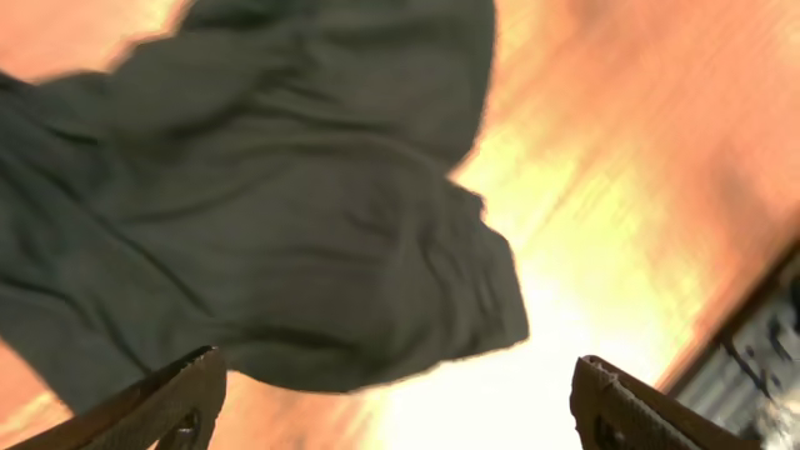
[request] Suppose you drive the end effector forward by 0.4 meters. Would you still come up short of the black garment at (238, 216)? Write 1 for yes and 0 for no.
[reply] 0
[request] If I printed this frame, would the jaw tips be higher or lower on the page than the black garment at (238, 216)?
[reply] lower
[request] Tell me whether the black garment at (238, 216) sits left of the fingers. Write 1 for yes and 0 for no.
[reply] 1
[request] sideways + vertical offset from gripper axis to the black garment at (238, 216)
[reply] left by 0.127 meters; down by 0.061 meters
